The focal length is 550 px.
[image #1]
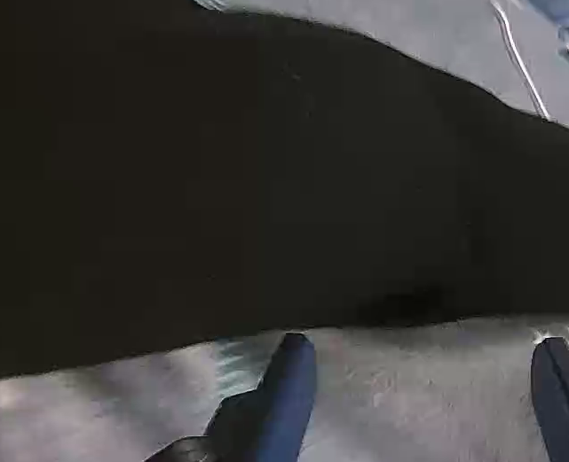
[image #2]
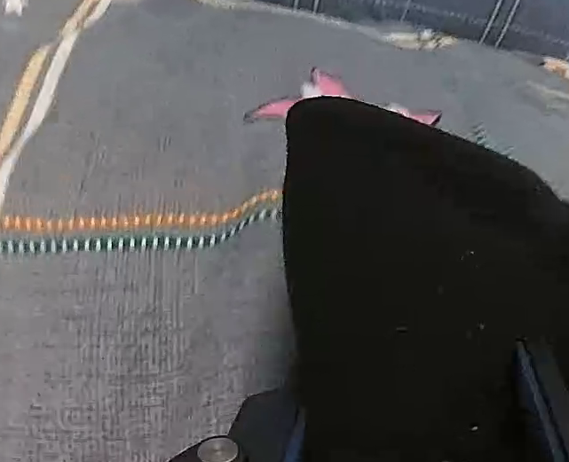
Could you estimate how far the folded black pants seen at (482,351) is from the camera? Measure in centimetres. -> 13.0 centimetres.
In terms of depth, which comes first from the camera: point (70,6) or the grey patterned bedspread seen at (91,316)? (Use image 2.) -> The grey patterned bedspread seen at (91,316).
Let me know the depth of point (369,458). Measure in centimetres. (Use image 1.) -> 16.0 centimetres.
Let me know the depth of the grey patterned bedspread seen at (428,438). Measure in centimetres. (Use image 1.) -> 17.2 centimetres.
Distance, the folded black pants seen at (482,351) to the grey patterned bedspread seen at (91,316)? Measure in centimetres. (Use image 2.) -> 11.4 centimetres.
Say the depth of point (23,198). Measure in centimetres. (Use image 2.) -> 18.4 centimetres.
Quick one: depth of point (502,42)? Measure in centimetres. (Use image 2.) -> 39.9 centimetres.
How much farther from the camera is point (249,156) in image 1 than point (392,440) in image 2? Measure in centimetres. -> 5.9 centimetres.
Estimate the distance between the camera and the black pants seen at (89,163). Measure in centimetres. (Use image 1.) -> 14.7 centimetres.
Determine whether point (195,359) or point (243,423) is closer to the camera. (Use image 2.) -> Point (243,423).
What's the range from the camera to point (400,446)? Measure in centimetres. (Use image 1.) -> 16.7 centimetres.
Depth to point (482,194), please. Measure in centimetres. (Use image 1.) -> 22.5 centimetres.
